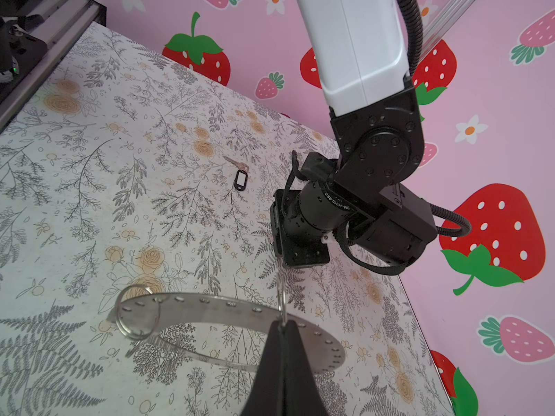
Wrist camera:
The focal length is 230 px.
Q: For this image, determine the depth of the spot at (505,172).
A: 45.1 centimeters.
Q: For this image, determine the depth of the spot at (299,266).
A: 29.6 centimeters.
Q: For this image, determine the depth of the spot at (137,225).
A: 30.7 centimeters.
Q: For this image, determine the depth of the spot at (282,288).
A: 37.0 centimeters.
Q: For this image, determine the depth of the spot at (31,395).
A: 19.6 centimeters.
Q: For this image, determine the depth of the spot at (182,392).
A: 24.4 centimeters.
